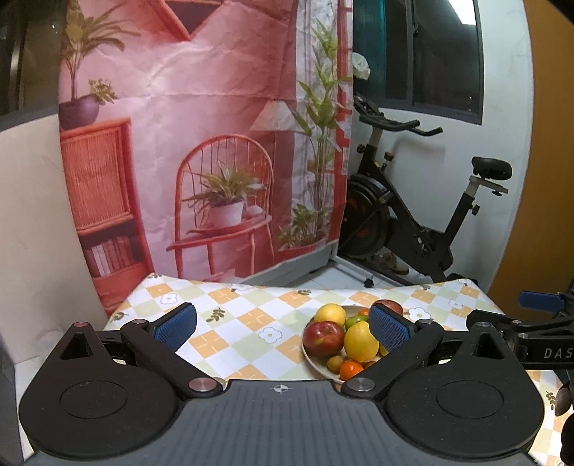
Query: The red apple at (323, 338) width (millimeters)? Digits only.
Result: 66
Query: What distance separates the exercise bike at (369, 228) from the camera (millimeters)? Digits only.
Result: 1435
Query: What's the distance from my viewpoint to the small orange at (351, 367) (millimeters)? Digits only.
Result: 359
